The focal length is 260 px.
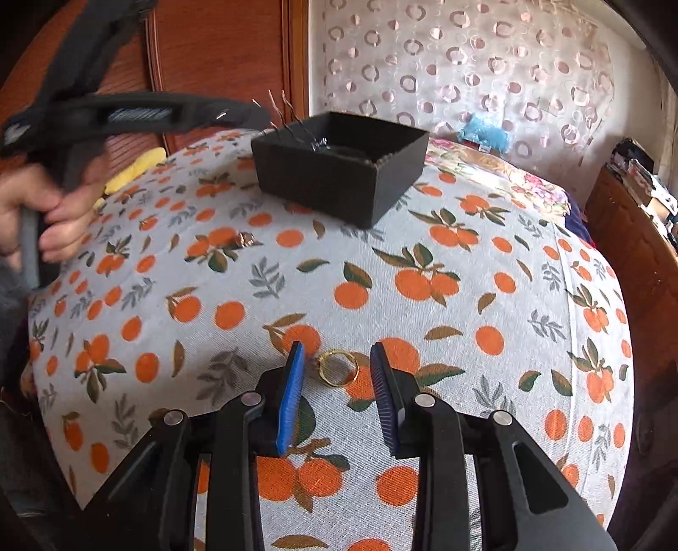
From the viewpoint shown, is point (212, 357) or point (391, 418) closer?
point (391, 418)

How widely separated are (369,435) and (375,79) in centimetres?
223.0

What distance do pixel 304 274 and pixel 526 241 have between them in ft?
0.694

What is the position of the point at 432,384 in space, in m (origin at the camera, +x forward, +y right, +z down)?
(0.126, 0.050, 0.052)

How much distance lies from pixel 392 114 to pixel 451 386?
2.163m

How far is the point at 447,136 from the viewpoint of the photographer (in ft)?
5.372

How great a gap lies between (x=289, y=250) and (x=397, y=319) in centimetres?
9.2

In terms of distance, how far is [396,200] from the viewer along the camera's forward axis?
22.4 cm

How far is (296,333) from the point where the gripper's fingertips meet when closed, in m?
0.031

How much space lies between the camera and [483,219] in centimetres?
22.0

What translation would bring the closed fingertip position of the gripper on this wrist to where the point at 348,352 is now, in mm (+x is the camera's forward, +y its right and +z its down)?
(8, 5, -1)

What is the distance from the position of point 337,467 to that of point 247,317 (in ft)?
0.327

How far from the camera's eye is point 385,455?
103 millimetres

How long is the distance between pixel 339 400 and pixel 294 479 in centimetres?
4.6

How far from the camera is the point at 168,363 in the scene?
0.129 m

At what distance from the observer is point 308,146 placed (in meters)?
0.265

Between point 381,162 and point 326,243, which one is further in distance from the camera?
point 326,243

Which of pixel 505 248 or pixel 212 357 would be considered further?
pixel 505 248

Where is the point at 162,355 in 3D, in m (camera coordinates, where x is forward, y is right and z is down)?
(0.132, -0.109, 0.043)

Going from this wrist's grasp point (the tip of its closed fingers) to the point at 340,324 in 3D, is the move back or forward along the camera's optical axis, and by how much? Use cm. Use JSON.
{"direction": "forward", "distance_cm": 2.1}

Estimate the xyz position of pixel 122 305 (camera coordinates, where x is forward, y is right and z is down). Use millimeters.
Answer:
(153, -170, 16)

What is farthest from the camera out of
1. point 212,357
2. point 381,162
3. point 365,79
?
point 365,79

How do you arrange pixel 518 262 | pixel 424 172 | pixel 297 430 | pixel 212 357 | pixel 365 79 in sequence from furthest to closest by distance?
1. pixel 365 79
2. pixel 424 172
3. pixel 518 262
4. pixel 212 357
5. pixel 297 430

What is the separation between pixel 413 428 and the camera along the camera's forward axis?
0.227 feet

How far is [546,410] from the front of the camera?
0.350 feet

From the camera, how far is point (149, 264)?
0.597 feet

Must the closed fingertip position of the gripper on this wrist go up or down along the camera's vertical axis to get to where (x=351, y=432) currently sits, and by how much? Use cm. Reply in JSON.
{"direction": "down", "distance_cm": 3.4}
